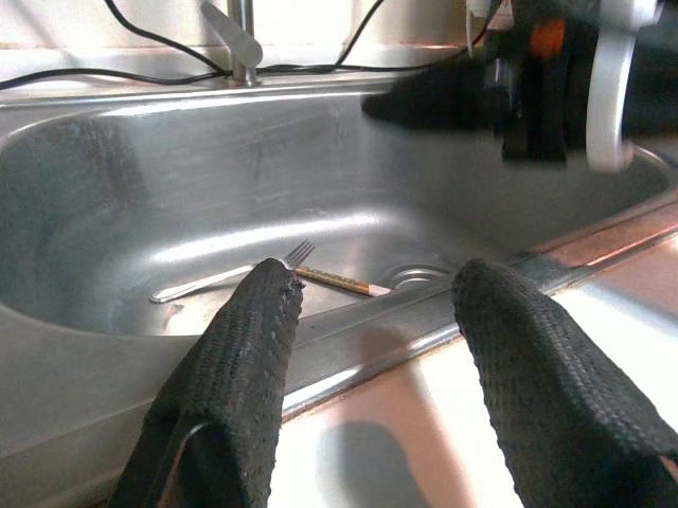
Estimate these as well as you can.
Q1. In this picture, how far from the camera is the fork located at (229, 276)? Report lengths in inches. Answer in a sentence.
A1. I'd estimate 19.0 inches.

Q2. How far into the scene is the slim pencil-like stick located at (333, 278), counting from the camera? Report lengths in inches. Tell me briefly.
A2. 19.4 inches or so.

Q3. Find the distance between the surface at (101, 200) and the camera. Report lengths in inches. Answer in a sentence.
A3. It's 15.7 inches away.

